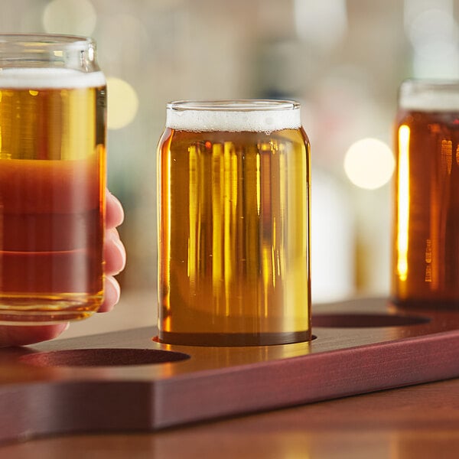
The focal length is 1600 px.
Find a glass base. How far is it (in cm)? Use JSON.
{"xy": [233, 338], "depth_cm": 57.3}
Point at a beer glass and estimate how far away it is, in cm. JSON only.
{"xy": [233, 224], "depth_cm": 57.4}
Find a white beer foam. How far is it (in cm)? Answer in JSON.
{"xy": [235, 118], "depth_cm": 57.7}
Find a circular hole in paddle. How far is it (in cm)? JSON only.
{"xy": [102, 357], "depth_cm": 57.1}
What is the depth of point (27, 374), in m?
0.523
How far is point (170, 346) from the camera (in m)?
0.577
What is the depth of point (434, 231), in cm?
68.8
